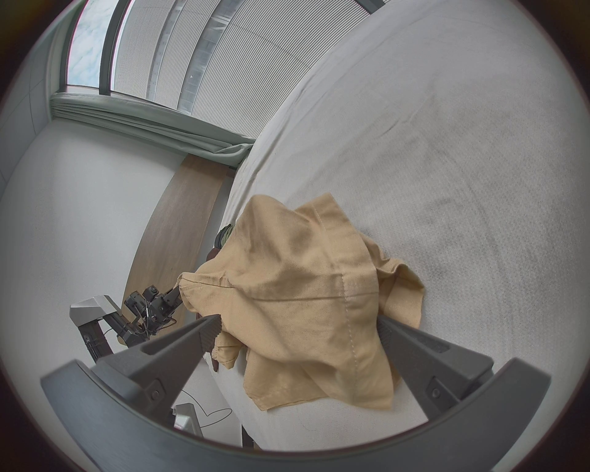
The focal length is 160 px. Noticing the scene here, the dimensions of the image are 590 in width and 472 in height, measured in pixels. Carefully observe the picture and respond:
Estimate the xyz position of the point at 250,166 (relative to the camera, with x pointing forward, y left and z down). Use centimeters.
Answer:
(80.9, 23.8, -38.3)

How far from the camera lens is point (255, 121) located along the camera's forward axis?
1019mm

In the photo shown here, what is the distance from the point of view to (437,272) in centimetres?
7.9

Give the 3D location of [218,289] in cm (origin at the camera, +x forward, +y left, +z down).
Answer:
(20.5, 10.8, 7.4)

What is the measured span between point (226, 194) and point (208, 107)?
2.358ft

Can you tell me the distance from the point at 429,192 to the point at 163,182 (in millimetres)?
1498

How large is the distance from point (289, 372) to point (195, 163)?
1.504 m

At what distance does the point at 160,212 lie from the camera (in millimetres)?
868

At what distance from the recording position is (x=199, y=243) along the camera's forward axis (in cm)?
95.9

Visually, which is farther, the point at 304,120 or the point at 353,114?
the point at 304,120

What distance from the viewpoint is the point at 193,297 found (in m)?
0.227

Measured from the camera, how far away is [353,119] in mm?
191

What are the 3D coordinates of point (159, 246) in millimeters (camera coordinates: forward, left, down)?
(803, 834, 63)

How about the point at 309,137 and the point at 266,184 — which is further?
the point at 266,184

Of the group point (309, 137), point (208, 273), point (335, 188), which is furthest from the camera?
point (309, 137)

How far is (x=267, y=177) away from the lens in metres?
0.456

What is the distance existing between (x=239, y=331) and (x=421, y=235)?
0.174m

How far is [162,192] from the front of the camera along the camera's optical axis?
38.11 inches

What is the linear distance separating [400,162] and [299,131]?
1.058 ft

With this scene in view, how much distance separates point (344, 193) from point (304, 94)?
568 millimetres

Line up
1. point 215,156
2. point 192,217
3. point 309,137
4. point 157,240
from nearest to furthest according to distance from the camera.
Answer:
1. point 309,137
2. point 157,240
3. point 192,217
4. point 215,156

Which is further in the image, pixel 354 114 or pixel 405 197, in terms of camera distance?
pixel 354 114

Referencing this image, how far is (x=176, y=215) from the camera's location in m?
0.930
